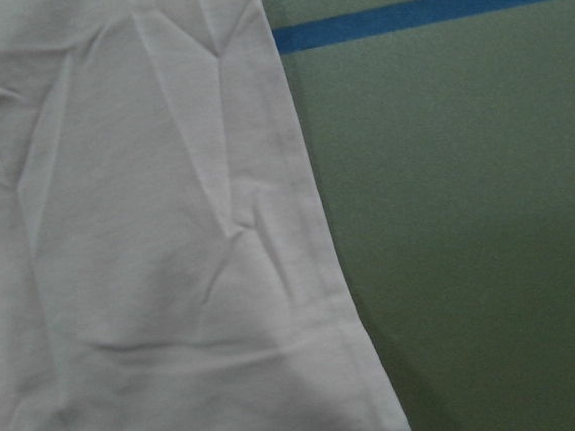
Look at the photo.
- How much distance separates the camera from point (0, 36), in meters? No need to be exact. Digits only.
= 0.18
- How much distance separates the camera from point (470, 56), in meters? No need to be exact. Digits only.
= 0.17
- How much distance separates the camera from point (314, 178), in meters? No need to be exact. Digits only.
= 0.17
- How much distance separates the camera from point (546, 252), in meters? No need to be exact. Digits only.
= 0.16
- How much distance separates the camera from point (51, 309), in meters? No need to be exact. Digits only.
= 0.17
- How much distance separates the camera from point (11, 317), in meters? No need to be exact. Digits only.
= 0.17
